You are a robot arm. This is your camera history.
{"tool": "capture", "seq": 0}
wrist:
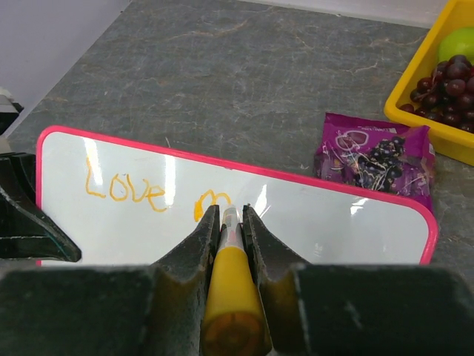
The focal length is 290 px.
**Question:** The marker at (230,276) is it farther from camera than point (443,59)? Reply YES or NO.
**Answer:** NO

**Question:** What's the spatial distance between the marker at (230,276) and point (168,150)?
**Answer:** 182 mm

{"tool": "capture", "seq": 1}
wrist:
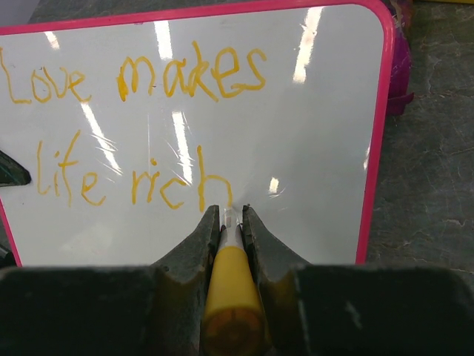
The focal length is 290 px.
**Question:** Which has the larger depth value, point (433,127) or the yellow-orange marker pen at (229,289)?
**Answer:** point (433,127)

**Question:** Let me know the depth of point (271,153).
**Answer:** 199 mm

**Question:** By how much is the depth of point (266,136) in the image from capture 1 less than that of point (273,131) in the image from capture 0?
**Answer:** 270 mm

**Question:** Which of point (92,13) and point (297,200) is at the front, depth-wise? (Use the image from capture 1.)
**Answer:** point (297,200)

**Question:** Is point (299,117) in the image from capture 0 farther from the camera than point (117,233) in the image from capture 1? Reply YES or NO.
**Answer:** YES

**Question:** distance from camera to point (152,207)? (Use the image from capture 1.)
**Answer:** 243 mm

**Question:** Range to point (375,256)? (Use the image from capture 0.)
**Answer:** 219 mm

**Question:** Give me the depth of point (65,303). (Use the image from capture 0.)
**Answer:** 32 mm

